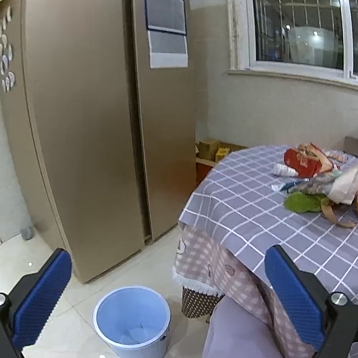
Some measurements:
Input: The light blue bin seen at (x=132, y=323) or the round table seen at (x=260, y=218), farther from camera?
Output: light blue bin
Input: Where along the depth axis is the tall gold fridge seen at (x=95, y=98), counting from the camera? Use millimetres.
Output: 819
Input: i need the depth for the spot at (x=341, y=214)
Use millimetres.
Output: 337
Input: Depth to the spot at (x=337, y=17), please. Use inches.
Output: 37.9
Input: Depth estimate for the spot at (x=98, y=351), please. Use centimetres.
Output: 69.9
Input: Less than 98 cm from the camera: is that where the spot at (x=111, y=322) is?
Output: Yes
